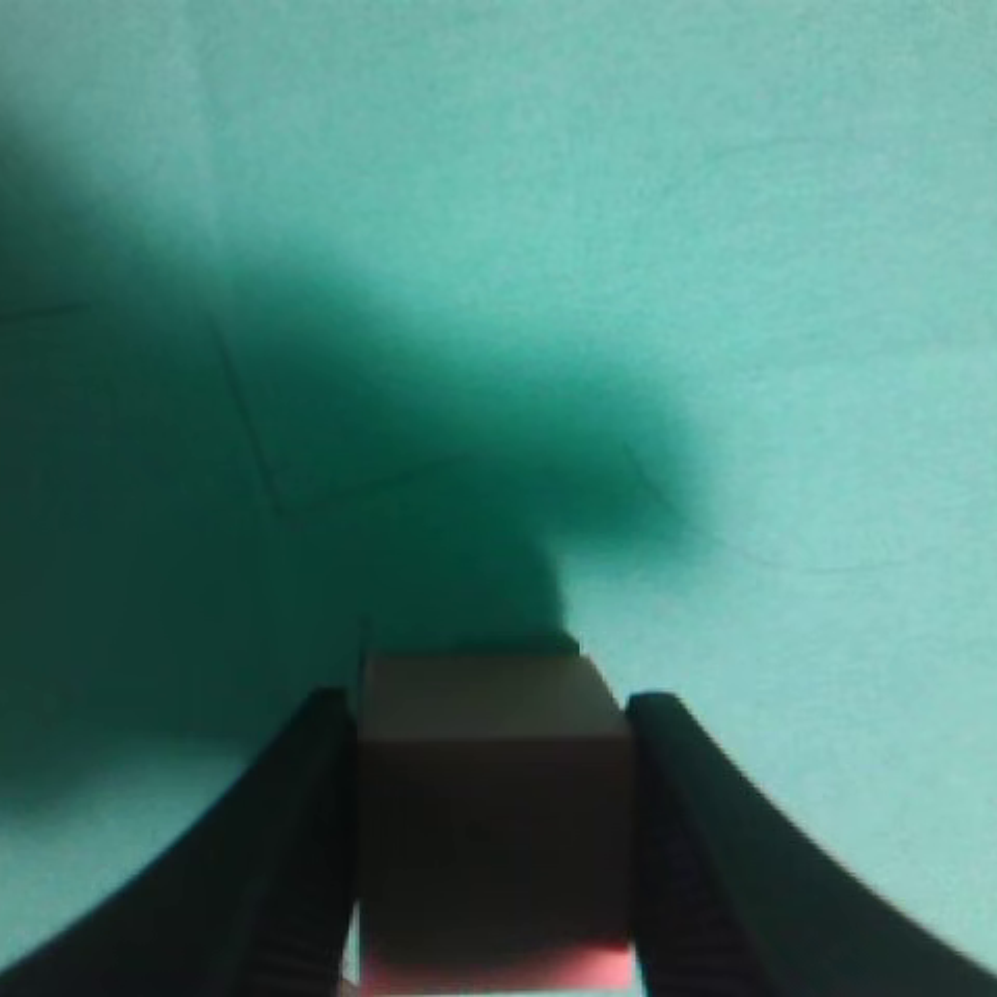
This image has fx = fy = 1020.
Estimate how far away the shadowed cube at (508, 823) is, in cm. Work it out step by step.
Physical size ≈ 2.7 cm
Edge pixels: (363, 825), (633, 822)
Size in pixels = √((633 - 363)² + (825 - 822)²) = 270 px
Depth = focal length × physical size / size in pixels = 1020 × 2.7 / 270 = 10.2 cm
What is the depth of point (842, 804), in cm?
14.6
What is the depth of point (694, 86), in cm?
13.6
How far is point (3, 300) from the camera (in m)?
0.130
